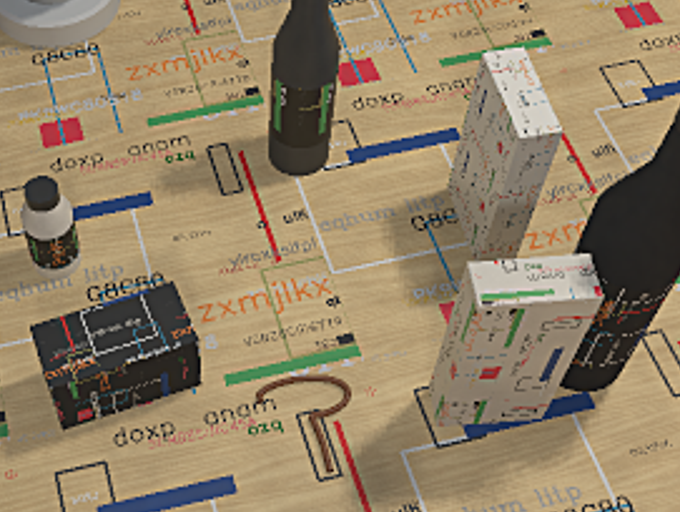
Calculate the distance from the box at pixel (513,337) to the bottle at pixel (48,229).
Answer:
Around 400 millimetres.
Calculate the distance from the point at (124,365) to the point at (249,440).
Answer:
Around 128 millimetres.
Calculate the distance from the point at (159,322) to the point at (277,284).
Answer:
Around 153 millimetres.
